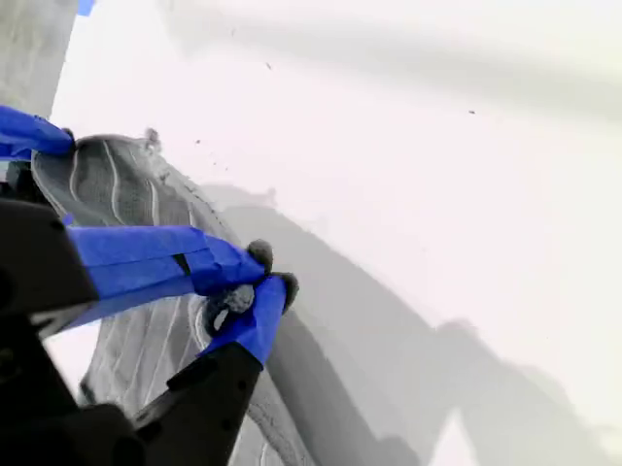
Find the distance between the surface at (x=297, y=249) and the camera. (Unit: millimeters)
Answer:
I'd say 239 mm.
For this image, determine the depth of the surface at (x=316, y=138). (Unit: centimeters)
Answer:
It's roughly 23.7 cm from the lens.
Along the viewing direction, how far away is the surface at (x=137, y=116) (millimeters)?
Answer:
About 354 mm.
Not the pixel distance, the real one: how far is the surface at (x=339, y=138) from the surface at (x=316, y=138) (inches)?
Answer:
roughly 0.6 in
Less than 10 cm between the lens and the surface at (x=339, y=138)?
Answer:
nope
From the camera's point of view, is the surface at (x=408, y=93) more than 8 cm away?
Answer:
yep
